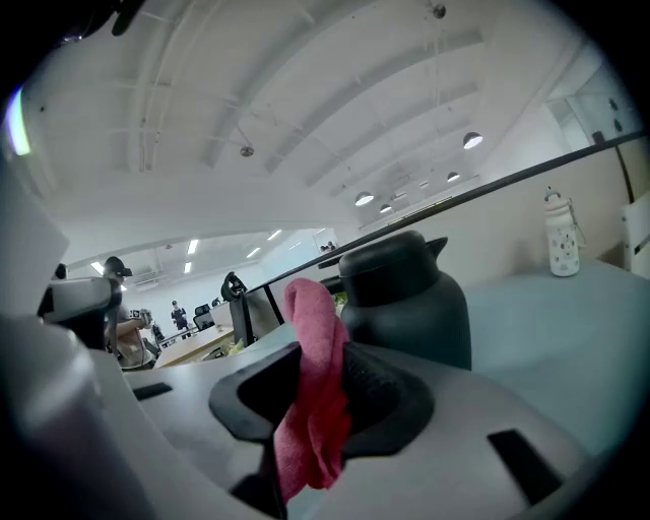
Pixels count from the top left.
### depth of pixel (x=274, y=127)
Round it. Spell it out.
Two hundred eighteen centimetres.

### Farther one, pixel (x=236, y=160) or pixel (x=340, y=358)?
Pixel (x=236, y=160).

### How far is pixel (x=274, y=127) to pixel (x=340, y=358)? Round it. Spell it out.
Three hundred forty-four centimetres.

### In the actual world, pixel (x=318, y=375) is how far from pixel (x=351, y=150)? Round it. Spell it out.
Four hundred sixty centimetres.

